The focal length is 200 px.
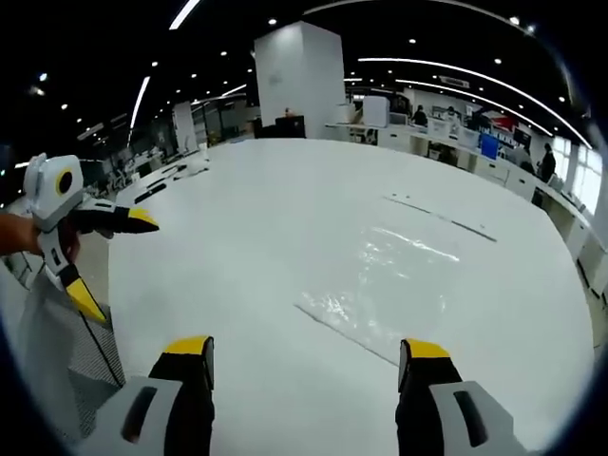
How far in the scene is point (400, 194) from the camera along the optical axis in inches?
17.69

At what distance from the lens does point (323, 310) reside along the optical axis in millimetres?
218

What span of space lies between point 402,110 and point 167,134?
238.83 inches

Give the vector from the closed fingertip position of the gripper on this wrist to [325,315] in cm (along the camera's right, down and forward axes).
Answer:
(1.1, 2.5, 8.3)

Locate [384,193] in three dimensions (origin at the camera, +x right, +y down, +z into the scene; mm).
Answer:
(194, -123, 453)

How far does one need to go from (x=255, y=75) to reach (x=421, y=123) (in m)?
4.492

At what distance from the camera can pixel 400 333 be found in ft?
0.596

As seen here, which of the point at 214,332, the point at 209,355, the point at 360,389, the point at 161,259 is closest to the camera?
the point at 209,355

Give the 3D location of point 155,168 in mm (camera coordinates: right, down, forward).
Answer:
(-3351, -1681, 3343)

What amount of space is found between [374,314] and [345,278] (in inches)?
2.52

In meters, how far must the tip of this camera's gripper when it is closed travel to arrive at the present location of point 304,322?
0.086

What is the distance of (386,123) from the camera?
75.25 inches

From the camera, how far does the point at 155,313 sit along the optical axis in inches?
8.30

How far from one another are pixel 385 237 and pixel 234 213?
0.311 m

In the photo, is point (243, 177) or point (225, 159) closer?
point (243, 177)

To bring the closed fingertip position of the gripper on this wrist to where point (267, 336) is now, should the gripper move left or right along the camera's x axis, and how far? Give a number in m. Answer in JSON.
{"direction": "left", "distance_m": 0.051}

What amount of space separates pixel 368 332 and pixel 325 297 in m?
0.066

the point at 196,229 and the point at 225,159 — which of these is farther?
the point at 225,159

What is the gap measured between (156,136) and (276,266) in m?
6.476

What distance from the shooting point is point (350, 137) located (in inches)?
104.00

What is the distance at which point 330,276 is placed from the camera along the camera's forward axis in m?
0.258

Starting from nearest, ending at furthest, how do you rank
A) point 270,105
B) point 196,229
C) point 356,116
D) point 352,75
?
point 196,229, point 356,116, point 270,105, point 352,75

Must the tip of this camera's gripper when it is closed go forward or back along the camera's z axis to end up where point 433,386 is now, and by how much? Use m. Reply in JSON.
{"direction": "back", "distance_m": 0.077}

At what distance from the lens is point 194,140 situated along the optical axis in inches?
186.53

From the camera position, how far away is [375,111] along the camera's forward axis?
6.084ft

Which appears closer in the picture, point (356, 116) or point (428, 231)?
point (428, 231)

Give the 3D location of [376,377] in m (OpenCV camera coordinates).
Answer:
(0.067, 0.126, 0.149)
